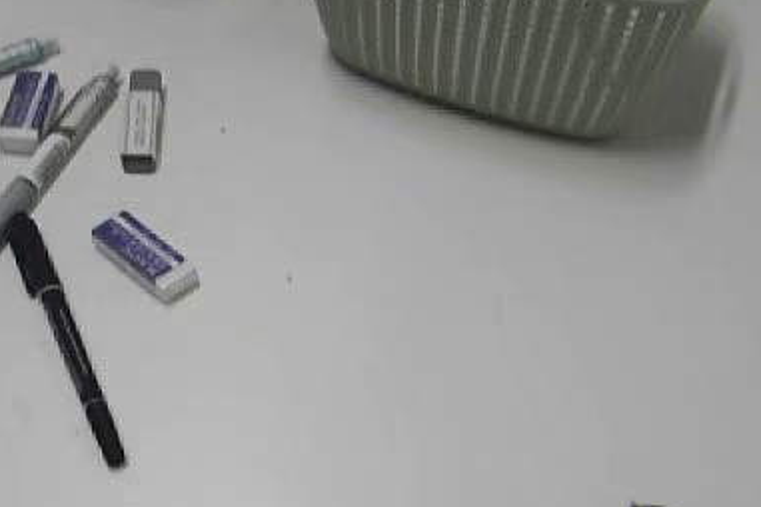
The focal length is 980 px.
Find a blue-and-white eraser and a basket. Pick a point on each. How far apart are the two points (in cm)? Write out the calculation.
Blue-and-white eraser: pixel (144, 256), depth ≈ 42.3 cm
Basket: pixel (548, 36), depth ≈ 44.9 cm
Gap in the image plane ≈ 20.6 cm
Depth gap = 44.9 - 42.3 = 2.6 cm
Total distance = √(gap in the image plane² + depth gap²) = √(20.6² + 2.6²) = 20.8 cm
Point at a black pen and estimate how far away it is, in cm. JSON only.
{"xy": [38, 272], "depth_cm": 41.6}
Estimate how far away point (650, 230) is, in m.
0.469
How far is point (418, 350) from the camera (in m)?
0.417
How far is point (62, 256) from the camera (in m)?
0.433
